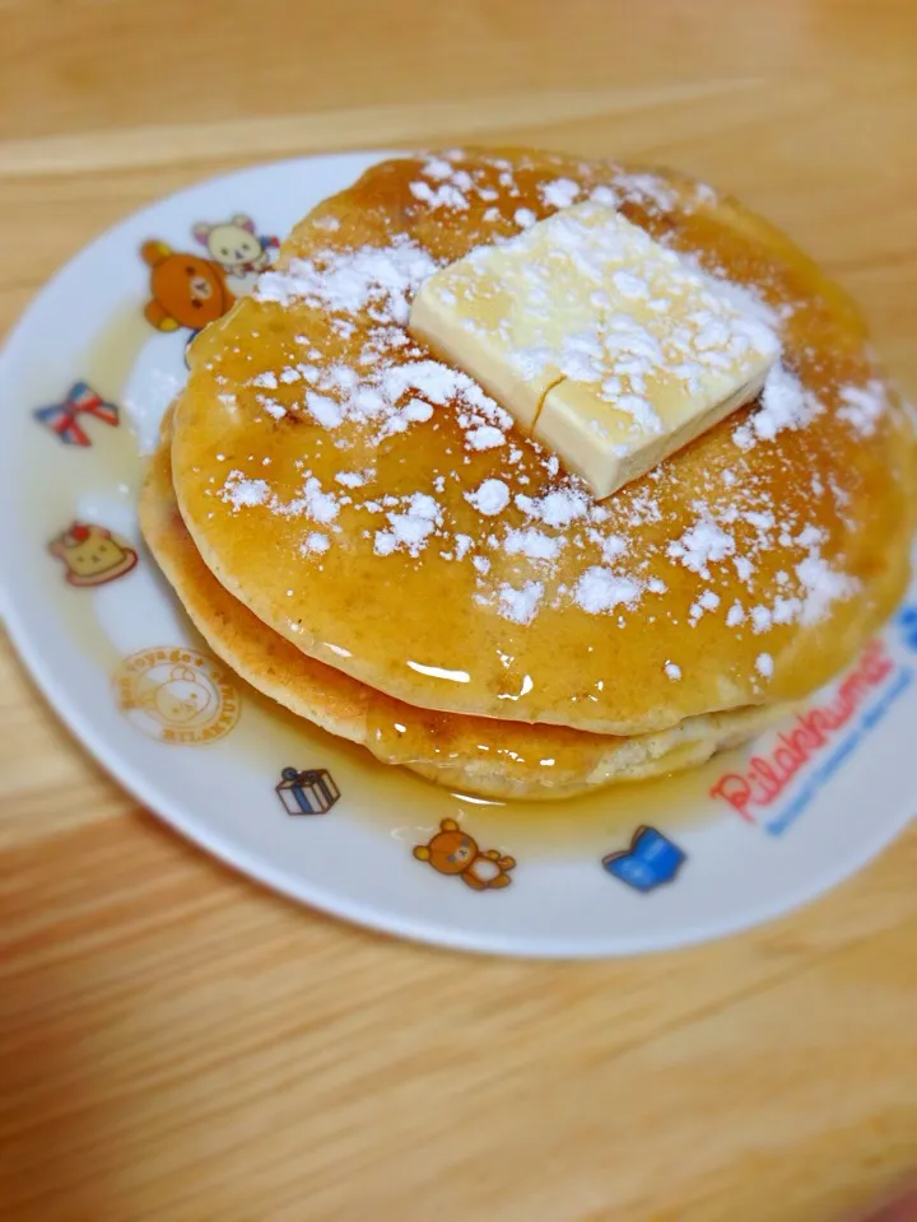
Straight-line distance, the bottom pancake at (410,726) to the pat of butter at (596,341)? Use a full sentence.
The pat of butter at (596,341) lies at a distance from the bottom pancake at (410,726) of about 7.1 cm.

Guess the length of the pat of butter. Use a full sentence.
At its longest, the pat of butter measures roughly 5.9 cm.

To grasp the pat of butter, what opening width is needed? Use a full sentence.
A gripper closing on the pat of butter needs an opening of about 4.1 cm.

